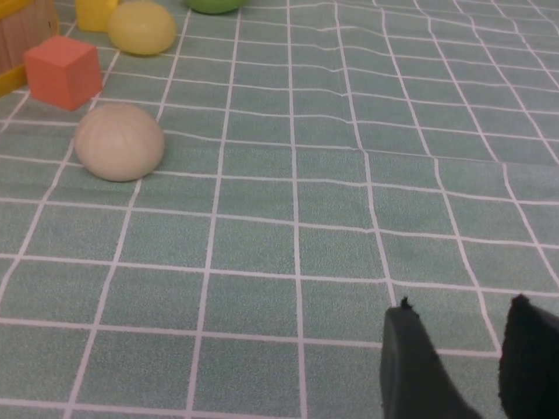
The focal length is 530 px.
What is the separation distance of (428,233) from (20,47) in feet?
1.012

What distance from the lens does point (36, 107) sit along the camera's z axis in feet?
1.222

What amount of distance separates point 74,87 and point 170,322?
0.204 metres

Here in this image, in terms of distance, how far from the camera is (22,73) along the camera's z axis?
1.246 ft

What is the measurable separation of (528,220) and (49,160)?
28.5 cm

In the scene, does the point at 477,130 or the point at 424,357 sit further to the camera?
the point at 477,130

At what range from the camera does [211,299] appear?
25.4 centimetres

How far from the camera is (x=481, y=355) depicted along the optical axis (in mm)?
231

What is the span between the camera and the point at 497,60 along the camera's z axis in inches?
17.13

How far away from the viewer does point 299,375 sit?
0.735 feet

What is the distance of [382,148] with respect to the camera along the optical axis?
0.349m

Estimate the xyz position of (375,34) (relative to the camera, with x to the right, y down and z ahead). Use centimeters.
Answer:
(8.6, -15.8, 48.6)

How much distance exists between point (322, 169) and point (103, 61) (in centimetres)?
21.5

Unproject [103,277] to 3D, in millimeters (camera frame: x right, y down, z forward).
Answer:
(-88, 34, 261)

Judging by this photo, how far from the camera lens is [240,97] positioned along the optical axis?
407mm

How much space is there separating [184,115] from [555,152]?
0.248 meters

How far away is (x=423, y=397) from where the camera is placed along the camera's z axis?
83 millimetres

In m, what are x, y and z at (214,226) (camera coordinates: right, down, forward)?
(-0.036, 0.010, 0.292)

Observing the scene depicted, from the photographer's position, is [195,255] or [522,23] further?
[522,23]

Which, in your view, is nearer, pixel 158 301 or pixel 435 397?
pixel 435 397

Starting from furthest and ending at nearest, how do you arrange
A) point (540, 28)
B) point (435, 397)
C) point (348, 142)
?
point (540, 28) > point (348, 142) > point (435, 397)

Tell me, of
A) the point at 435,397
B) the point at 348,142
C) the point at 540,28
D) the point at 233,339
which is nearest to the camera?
the point at 435,397
